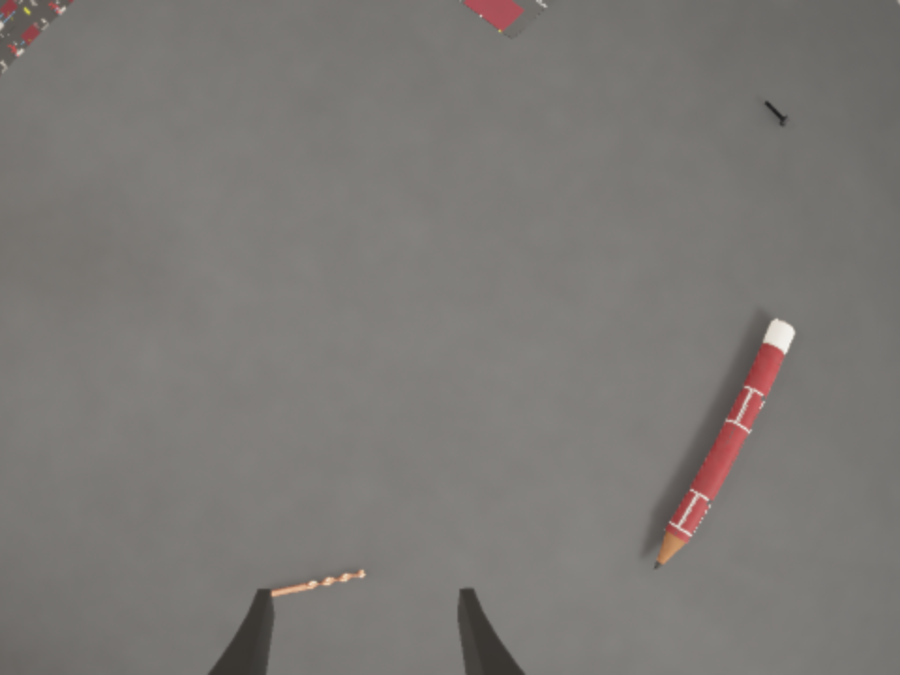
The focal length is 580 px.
Which one is less far from the gripper tips: the drill bit at (315, 584) or the marker at (728, 441)? drill bit
Is the target, pixel (769, 505), left or right of where the fingers are? right
the depth at pixel (820, 435)? (in mm) Roughly is fine. Digits only. 242
Tell me how much farther the gripper must advance to line up with pixel (769, 505). (in mm) Roughly is fine. Digits only. 98
Which way must you shift to be aligned with pixel (820, 435): left or right? right
